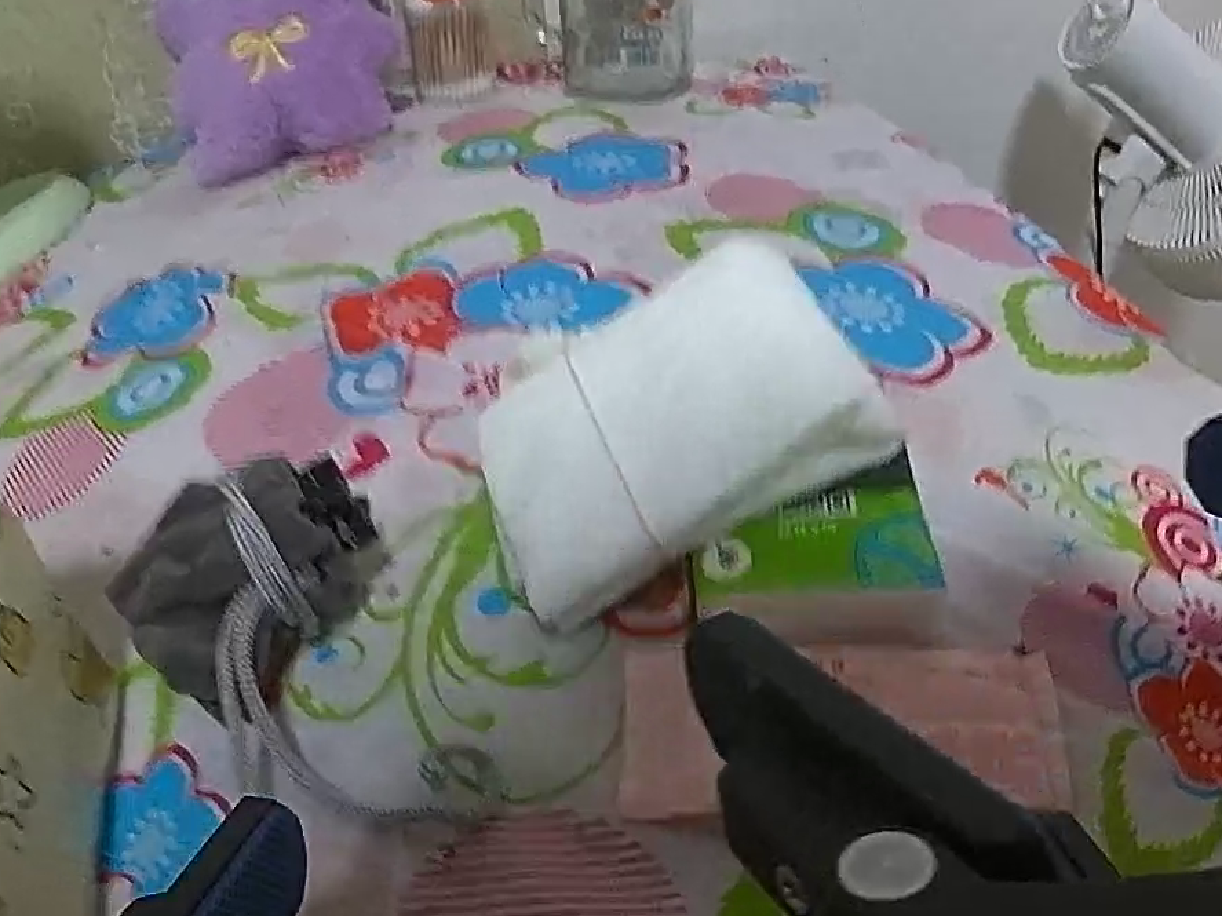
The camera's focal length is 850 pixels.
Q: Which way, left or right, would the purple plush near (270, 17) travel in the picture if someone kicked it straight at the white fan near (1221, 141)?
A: right
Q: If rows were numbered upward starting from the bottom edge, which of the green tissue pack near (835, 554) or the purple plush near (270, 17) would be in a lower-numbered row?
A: the green tissue pack
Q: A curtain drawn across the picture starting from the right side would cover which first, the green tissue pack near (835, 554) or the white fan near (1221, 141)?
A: the white fan
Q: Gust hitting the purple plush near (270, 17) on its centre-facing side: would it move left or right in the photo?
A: left
